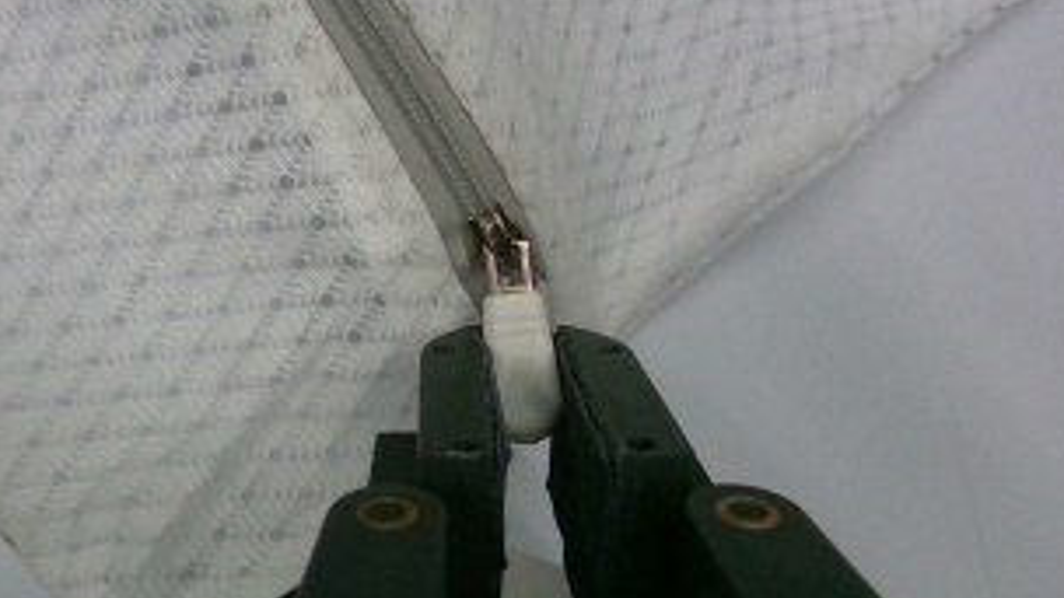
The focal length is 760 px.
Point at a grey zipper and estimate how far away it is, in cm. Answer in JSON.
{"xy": [456, 176], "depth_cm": 11.1}
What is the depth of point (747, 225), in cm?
15.1
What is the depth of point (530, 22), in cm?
14.0
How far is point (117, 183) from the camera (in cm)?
12.7
